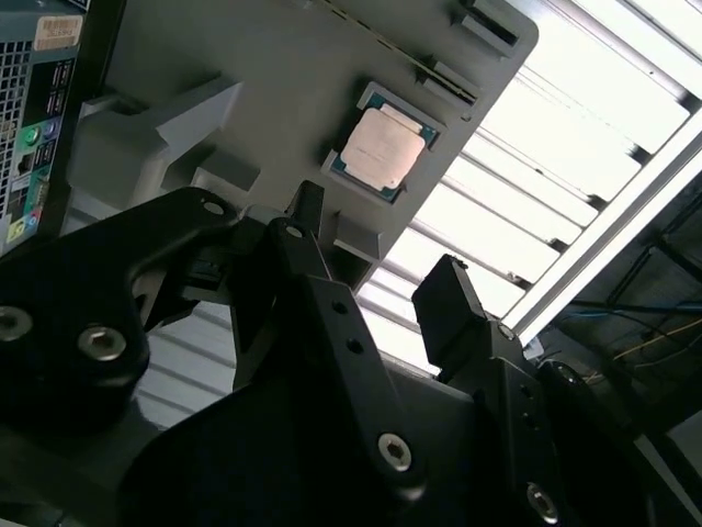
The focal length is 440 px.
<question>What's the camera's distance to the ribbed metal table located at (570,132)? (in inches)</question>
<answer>Approx. 11.2 inches.</answer>
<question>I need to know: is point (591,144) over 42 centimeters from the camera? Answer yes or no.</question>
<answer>No.</answer>
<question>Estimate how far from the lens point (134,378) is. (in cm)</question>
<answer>Approx. 6.0 centimeters.</answer>
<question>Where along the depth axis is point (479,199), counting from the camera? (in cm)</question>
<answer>Approx. 30.8 centimeters.</answer>
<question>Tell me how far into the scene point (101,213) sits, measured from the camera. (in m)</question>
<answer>Approx. 0.319 meters.</answer>
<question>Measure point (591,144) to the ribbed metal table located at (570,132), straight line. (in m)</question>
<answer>Approx. 0.018 meters.</answer>
